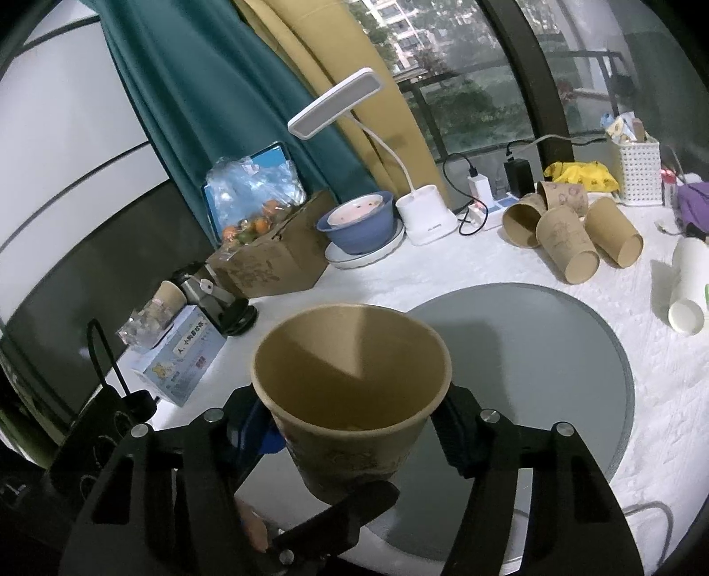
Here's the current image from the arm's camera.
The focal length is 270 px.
### What is the distance between the camera and the point at x=323, y=161?
A: 56.0 cm B: 123.0 cm
A

### What's the z-distance of the point at x=142, y=141 from the camera?
A: 23.6 cm B: 11.9 cm C: 46.8 cm
C

### How far does the point at x=408, y=266 lie from the point of view of this shot?
A: 26.9 cm B: 46.3 cm
B

### From the camera, how far is the point at x=203, y=118?
A: 55.6 cm B: 27.4 cm
A

